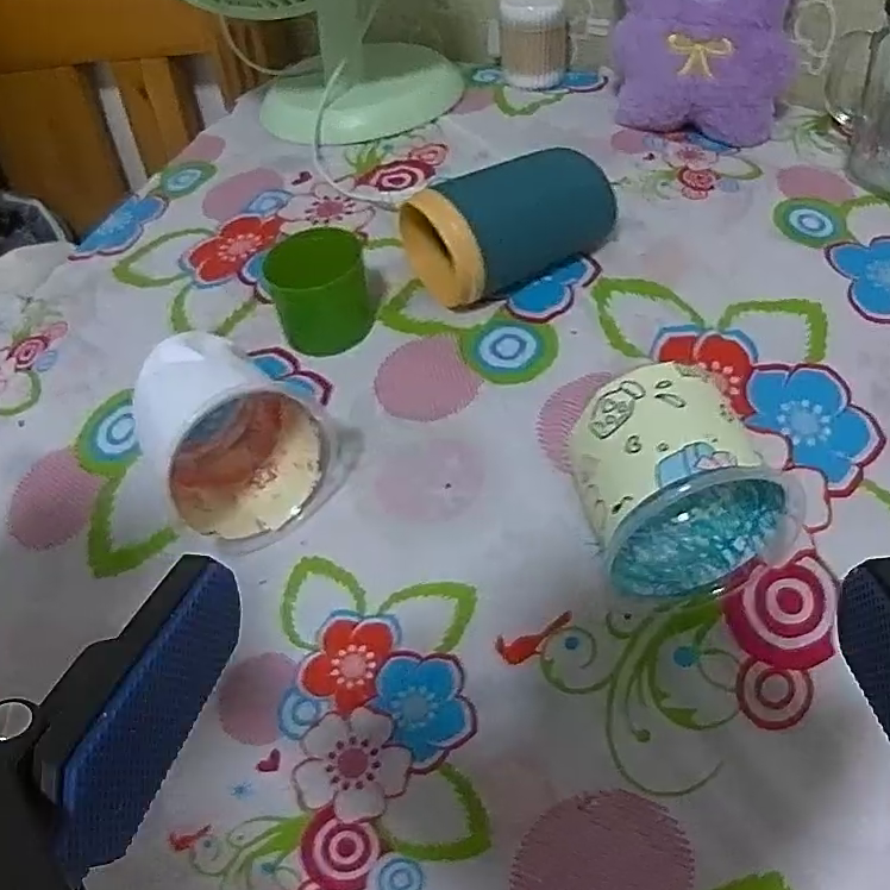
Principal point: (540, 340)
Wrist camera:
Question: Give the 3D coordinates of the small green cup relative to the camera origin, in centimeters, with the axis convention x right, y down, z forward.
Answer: [-11.7, -4.2, 37.2]

